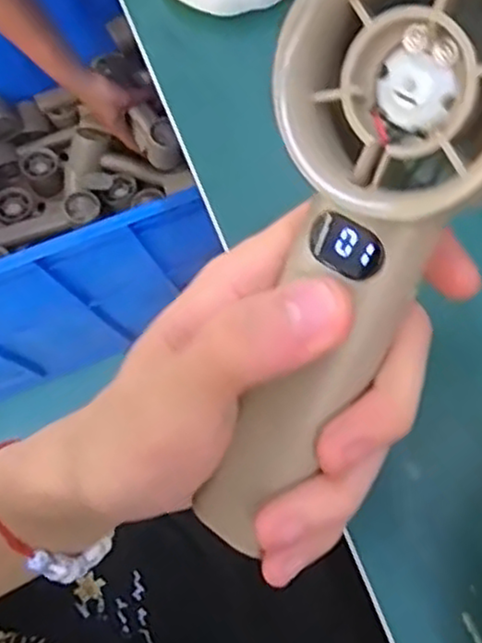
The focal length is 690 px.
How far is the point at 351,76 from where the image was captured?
152 mm

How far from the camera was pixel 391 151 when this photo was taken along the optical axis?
151mm

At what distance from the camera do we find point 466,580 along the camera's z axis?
0.260m

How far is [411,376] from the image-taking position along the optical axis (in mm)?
180

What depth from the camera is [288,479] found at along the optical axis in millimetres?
188

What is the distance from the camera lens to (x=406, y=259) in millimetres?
166

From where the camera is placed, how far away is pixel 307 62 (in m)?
0.156

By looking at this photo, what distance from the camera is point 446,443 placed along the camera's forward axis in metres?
0.273

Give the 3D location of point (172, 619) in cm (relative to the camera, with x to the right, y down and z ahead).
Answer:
(-3.4, 16.1, 39.3)

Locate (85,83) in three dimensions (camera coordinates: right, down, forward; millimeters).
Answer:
(-209, -337, 1012)

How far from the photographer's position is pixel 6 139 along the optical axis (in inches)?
44.89

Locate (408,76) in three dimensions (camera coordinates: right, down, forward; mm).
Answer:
(38, -54, 148)
